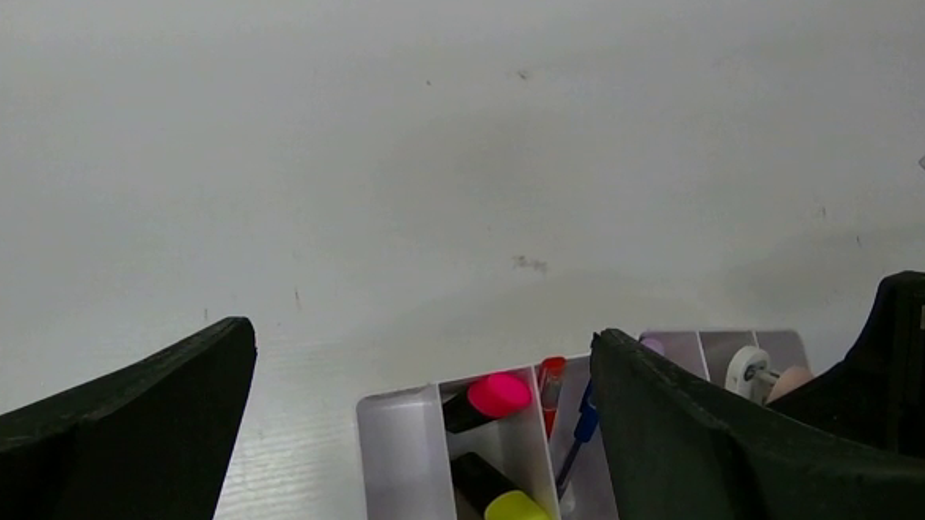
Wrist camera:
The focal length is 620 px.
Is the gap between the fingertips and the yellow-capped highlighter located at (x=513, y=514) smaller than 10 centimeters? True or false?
False
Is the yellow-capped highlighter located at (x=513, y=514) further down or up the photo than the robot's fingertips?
Down
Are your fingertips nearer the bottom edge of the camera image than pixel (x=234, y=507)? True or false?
False
